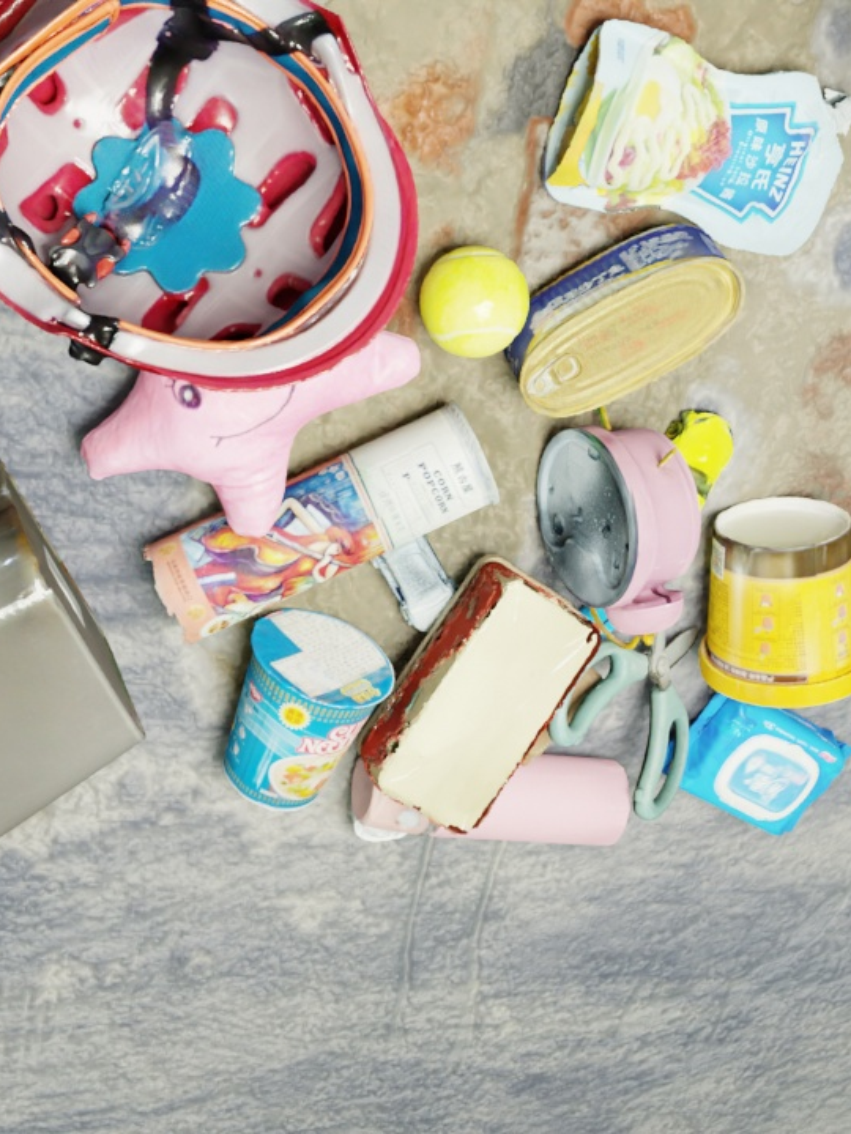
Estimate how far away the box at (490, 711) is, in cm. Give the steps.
Edge pixels: (544, 586), (380, 828)
True size parallel to the image plane ≈ 19.2 cm
Apparent size = √((544 − 380)² + (828 − 586)²) = 292 px
Focal length ≈ 1450 px
Depth = focal length × true size ÷ apparent size = 1450 × 19.2 ÷ 292 = 95.3 cm
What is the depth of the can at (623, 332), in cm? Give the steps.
Edge pixels: (519, 390), (735, 270)
True size parallel to the image plane ≈ 15.2 cm
Apparent size = √((735 − 519)² + (390 − 270)²) = 247 px
Depth = focal length × true size ÷ apparent size = 1450 × 15.2 ÷ 247 = 89.2 cm
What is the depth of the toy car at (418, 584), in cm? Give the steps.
Edge pixels: (383, 553), (428, 630)
True size parallel to the image plane ≈ 5.9 cm
Apparent size = √((428 − 383)² + (630 − 553)²) = 89 px
Depth = focal length × true size ÷ apparent size = 1450 × 5.9 ÷ 89 = 96.1 cm
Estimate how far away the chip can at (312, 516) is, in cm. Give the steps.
Edge pixels: (159, 597), (481, 447)
True size parallel to the image plane ≈ 22.2 cm
Apparent size = √((481 − 159)² + (597 − 447)²) = 355 px
Depth = focal length × true size ÷ apparent size = 1450 × 22.2 ÷ 355 = 90.7 cm
